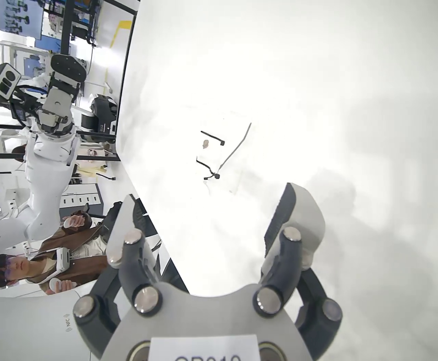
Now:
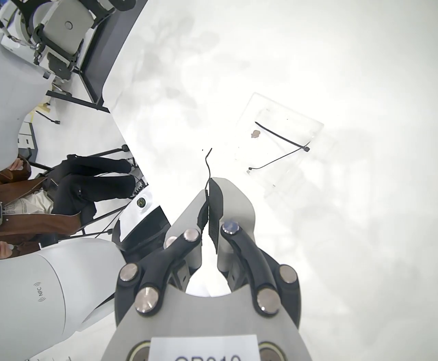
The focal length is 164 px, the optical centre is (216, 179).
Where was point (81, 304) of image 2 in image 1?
hidden
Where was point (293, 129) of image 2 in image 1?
[231, 126]
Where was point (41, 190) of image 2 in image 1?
[99, 235]
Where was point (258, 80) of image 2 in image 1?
[196, 93]
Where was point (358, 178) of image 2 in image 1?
[308, 155]
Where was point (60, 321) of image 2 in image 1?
[86, 351]
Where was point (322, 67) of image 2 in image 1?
[238, 54]
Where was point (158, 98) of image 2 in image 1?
[142, 138]
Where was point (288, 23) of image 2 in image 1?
[205, 32]
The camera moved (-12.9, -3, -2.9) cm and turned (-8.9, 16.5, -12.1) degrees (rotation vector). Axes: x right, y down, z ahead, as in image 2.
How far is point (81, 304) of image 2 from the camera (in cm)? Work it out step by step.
Same point in image 1: hidden, so can't triangulate
Depth ≈ 33.8 cm
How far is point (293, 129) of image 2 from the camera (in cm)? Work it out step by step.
Same point in image 1: (231, 126)
Lens distortion: small
Without the rotation = (231, 126) rotated by (8.9, -16.5, 12.1) degrees = (198, 95)
Disparity in x = 198 − 293 = -95 px
Pixels from centre = 198 − 216 = -18 px
Depth = (focal length × move right − pixels from centre × move ahead) / disparity = (164 × (-12.9) − (-18) × (-2.9)) / (-95) = (-2115.6 − 52.2) / (-95) = -2167.8 / (-95) = 22.8 cm
